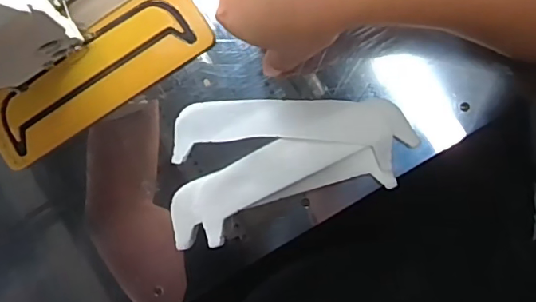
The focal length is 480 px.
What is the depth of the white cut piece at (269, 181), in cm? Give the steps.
Opposite edges: (172, 220), (373, 151)
Physical span ~ 18.2 cm
Span in the image = sqrt((373 - 172)**2 + (220 - 151)**2) = 213 px
Distance from the camera = focal length * physical span / span in the image = 480 * 18.2 / 213 = 41.0 cm
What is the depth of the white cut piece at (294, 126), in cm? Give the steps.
Opposite edges: (175, 134), (403, 117)
Physical span ~ 19.8 cm
Span in the image = sqrt((403 - 175)**2 + (134 - 117)**2) = 229 px
Distance from the camera = focal length * physical span / span in the image = 480 * 19.8 / 229 = 41.5 cm
